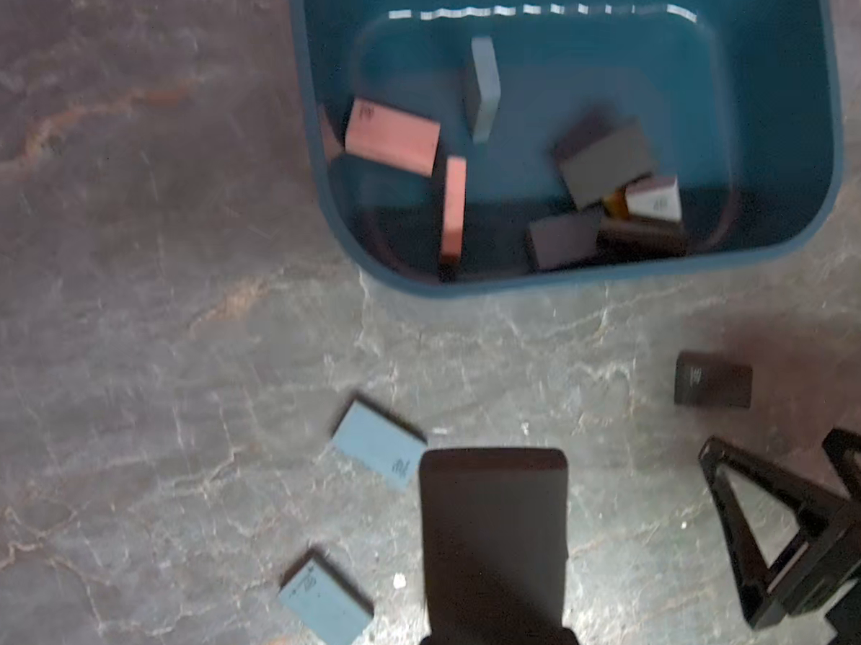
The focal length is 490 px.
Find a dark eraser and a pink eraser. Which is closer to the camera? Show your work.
Dark eraser: pixel (710, 379), depth: about 28.5 cm
Pink eraser: pixel (393, 136), depth: about 24.4 cm
Depths: 24.4 < 28.5
Closer to the camera: pink eraser
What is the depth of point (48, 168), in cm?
23.3
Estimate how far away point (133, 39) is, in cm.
23.9
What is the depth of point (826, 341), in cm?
31.0
